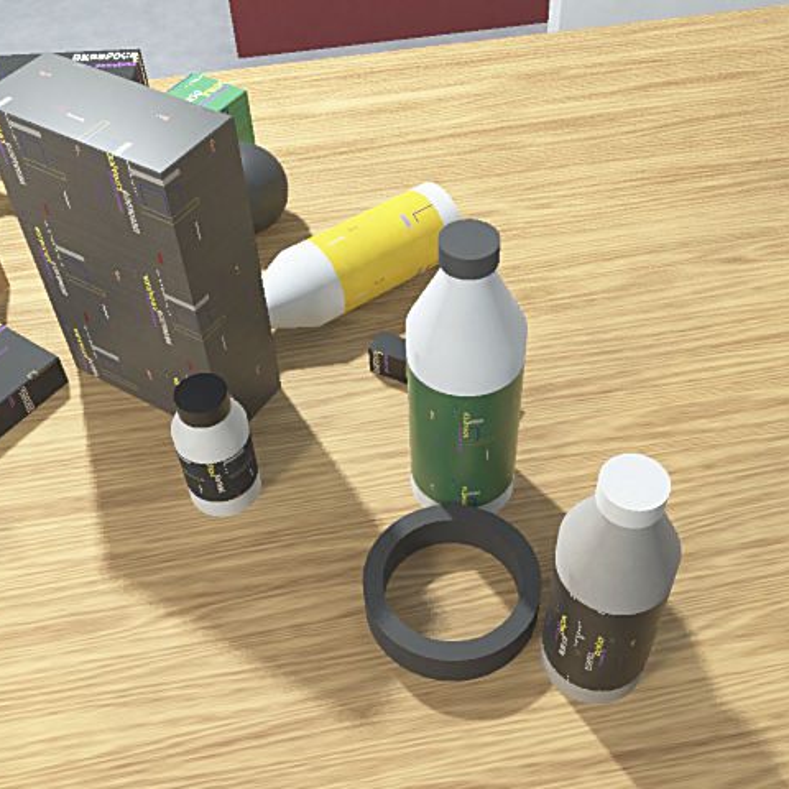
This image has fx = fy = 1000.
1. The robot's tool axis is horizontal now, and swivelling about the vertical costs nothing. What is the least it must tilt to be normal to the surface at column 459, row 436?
0°.
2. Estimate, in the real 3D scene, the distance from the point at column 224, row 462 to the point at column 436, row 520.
125 mm.
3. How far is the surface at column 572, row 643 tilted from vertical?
0°.
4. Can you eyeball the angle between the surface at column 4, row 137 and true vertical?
0°.
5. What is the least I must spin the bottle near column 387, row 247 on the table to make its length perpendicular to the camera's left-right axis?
56°.
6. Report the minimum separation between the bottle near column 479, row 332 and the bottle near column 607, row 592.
75 mm.
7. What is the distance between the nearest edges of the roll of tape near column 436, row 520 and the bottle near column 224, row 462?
89 mm.
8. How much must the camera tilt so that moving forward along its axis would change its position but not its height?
48°.
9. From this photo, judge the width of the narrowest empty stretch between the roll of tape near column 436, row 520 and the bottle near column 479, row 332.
4 mm.
